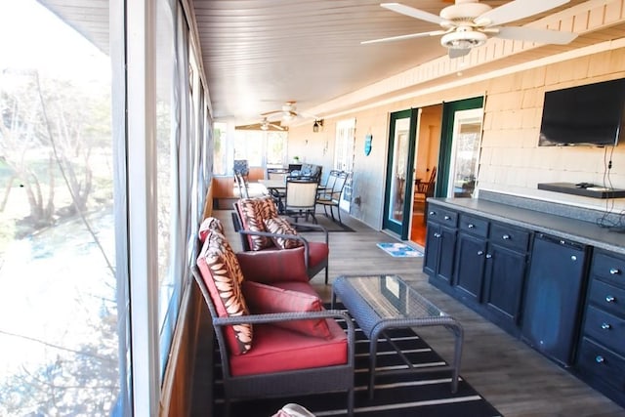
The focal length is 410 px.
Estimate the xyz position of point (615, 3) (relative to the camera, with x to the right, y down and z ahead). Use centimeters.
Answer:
(193, -131, 261)

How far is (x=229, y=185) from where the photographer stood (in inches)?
433

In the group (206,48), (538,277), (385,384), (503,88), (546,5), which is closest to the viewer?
(546,5)

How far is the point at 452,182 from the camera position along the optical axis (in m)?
5.48

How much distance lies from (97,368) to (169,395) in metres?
0.77

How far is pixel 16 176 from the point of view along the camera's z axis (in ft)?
1.76

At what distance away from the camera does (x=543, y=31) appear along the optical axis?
249cm

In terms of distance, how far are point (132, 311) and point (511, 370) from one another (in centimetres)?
266

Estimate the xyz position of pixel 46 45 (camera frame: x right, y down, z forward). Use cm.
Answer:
(-41, -25, 63)

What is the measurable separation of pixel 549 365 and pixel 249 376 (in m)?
2.23

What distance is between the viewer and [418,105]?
6.20 metres

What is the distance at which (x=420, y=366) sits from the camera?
2818mm

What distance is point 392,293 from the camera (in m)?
3.18

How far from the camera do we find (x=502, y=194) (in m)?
4.28

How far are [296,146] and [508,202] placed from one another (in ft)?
37.5

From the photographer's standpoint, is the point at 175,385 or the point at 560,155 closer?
the point at 175,385

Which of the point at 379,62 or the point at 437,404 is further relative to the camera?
the point at 379,62

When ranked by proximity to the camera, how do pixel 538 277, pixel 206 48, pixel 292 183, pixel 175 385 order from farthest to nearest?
1. pixel 292 183
2. pixel 206 48
3. pixel 538 277
4. pixel 175 385

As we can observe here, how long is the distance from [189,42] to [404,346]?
9.03 ft

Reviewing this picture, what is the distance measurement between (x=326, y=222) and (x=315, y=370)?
6.17 meters

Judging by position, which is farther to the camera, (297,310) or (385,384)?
(385,384)

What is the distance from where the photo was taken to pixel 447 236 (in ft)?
13.9

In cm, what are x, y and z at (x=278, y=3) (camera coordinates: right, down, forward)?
(-21, -126, 252)
